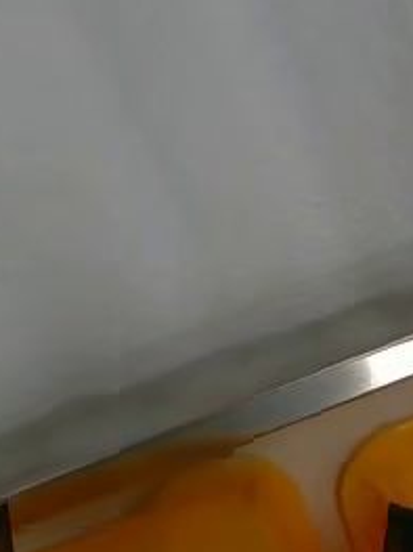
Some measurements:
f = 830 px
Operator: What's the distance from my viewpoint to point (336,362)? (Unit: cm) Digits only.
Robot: 23.7
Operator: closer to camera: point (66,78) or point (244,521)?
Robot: point (66,78)
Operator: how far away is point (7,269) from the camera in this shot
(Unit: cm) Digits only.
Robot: 23.7
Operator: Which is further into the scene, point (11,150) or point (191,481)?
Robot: point (191,481)
